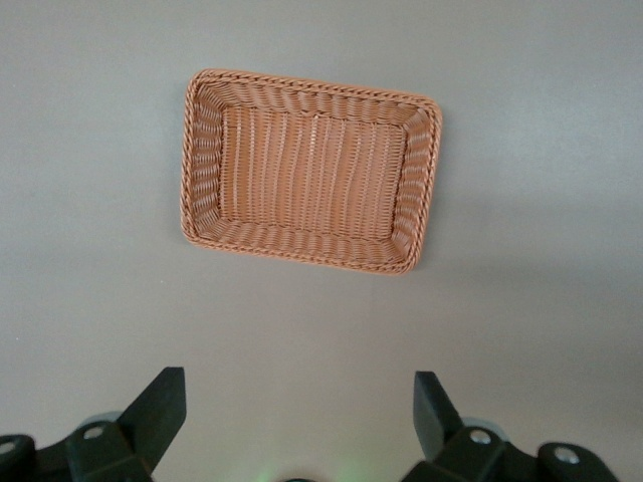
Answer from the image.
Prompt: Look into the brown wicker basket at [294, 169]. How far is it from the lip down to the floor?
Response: 0.055 meters

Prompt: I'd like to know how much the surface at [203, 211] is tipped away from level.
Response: 65°

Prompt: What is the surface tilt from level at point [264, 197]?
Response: 2°

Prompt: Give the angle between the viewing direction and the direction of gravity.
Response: 11°

